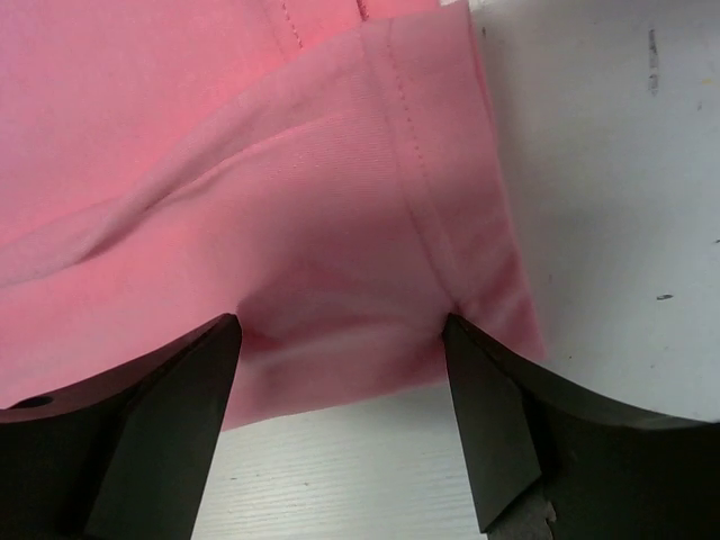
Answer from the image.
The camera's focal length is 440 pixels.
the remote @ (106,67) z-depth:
Not in the image
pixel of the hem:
(437,203)
